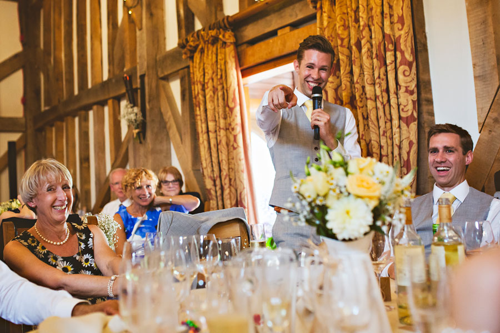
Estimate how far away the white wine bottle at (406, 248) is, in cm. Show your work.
Edge pixels: (408, 201), (408, 326)
Physical size ≈ 31.8 cm
Size in pixels = 326 - 201 = 125 px
Focal length ≈ 440 px
Distance = focal length * physical size / size in pixels = 440 * 31.8 / 125 = 111.9 cm
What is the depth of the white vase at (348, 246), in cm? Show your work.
Edge pixels: (322, 241), (374, 235)
Physical size ≈ 12.4 cm
Size in pixels = sqrt((374 - 322)^2 + (241 - 235)^2) = 52 px
Distance = focal length * physical size / size in pixels = 440 * 12.4 / 52 = 104.9 cm
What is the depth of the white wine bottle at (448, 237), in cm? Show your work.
Edge pixels: (442, 197), (449, 267)
Physical size ≈ 20.2 cm
Size in pixels = sqrt((449 - 442)^2 + (267 - 197)^2) = 70 px
Distance = focal length * physical size / size in pixels = 440 * 20.2 / 70 = 127.0 cm
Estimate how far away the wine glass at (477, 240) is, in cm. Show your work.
Edge pixels: (469, 221), (469, 255)
Physical size ≈ 12.2 cm
Size in pixels = 255 - 221 = 34 px
Distance = focal length * physical size / size in pixels = 440 * 12.2 / 34 = 157.9 cm
